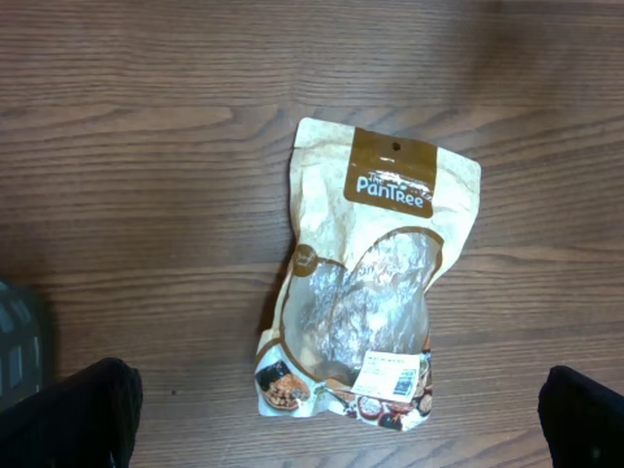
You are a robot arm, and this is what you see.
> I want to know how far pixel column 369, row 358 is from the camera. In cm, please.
Its depth is about 30.2 cm.
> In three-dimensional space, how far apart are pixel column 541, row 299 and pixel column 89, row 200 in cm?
About 38.0 cm apart.
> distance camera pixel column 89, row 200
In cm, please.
I'd estimate 32.4 cm.
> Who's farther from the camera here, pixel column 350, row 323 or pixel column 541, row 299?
That's pixel column 541, row 299.
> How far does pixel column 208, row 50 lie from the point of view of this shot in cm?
The depth is 33.0 cm.
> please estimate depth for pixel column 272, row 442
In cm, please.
About 34.1 cm.
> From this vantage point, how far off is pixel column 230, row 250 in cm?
I'd say 33.4 cm.
